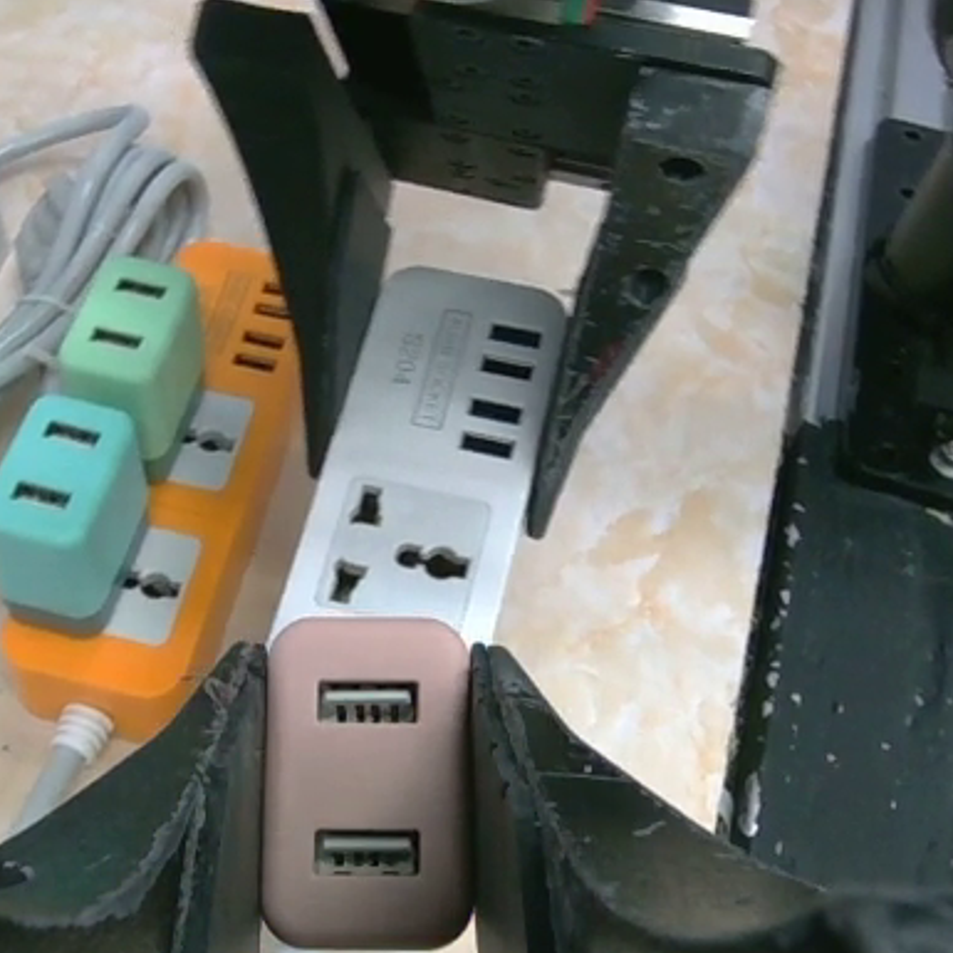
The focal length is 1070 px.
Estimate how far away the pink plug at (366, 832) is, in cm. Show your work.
True size ≈ 3.9 cm
Opposite edges: (366, 620), (366, 949)
Size in pixels = 949 − 620 = 329 px
Depth = focal length × true size / size in pixels = 1070 × 3.9 / 329 = 12.7 cm
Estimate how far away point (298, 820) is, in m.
0.13
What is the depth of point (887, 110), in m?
0.47
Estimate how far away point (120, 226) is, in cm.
33.9
